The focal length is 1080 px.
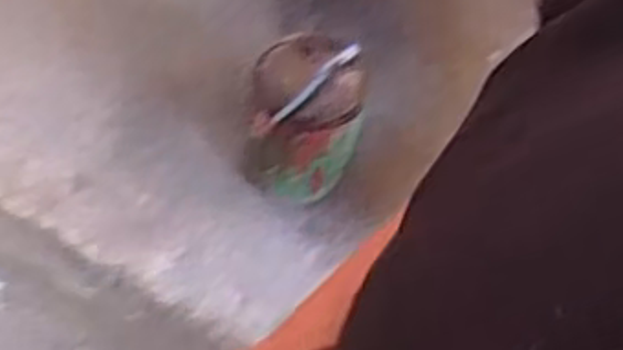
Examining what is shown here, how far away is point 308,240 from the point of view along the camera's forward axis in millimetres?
1677

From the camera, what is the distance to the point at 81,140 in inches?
66.31

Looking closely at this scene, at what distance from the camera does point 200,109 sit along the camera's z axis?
5.661ft

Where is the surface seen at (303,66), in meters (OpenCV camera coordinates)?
(-0.012, -0.161, 1.603)

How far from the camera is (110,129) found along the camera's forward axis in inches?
66.88

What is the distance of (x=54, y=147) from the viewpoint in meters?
1.670

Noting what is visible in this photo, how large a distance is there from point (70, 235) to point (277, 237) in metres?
0.311

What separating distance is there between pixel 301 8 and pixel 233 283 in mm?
665

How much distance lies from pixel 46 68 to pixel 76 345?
47.2 centimetres

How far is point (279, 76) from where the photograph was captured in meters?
1.584

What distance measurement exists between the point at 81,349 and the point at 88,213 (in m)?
0.216

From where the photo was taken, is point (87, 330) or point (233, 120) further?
point (233, 120)

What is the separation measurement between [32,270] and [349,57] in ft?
1.834

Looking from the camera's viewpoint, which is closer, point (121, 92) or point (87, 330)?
point (87, 330)

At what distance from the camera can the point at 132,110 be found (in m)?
1.723

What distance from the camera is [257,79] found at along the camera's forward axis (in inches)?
62.01

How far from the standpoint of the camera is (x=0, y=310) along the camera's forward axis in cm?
152.0

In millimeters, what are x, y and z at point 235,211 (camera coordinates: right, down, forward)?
(-117, 56, 1675)

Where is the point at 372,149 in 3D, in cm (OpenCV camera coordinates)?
(9.8, -4.1, 173.5)

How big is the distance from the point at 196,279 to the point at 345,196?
0.272m
